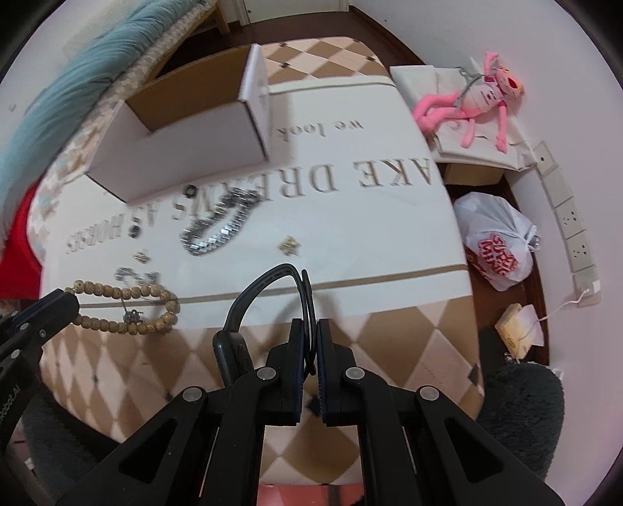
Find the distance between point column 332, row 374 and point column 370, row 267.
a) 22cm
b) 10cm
b) 10cm
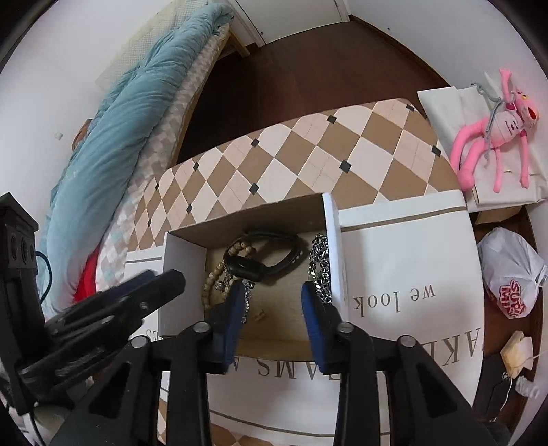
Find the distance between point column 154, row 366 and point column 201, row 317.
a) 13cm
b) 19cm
b) 19cm
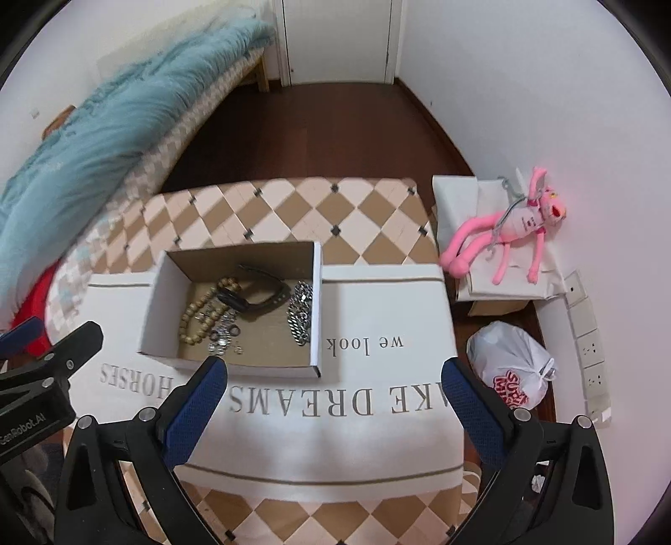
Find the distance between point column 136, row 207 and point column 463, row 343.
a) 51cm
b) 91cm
b) 91cm
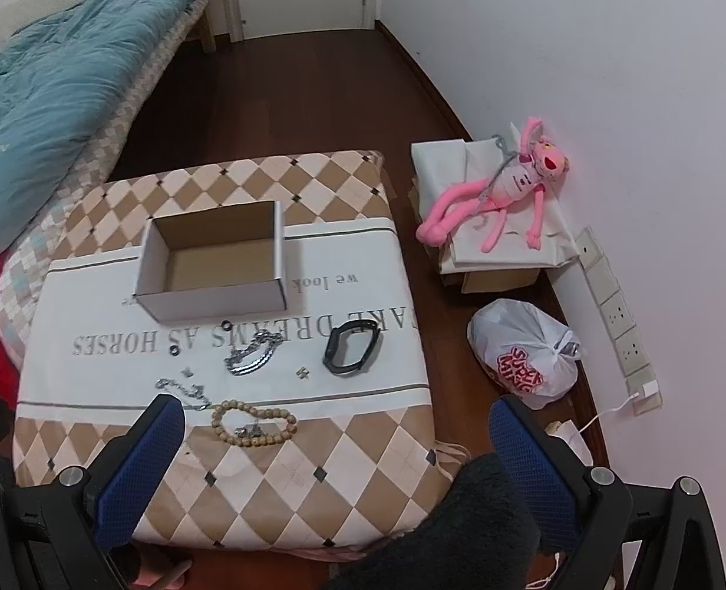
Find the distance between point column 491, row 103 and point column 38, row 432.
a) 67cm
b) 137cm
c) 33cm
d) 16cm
b) 137cm
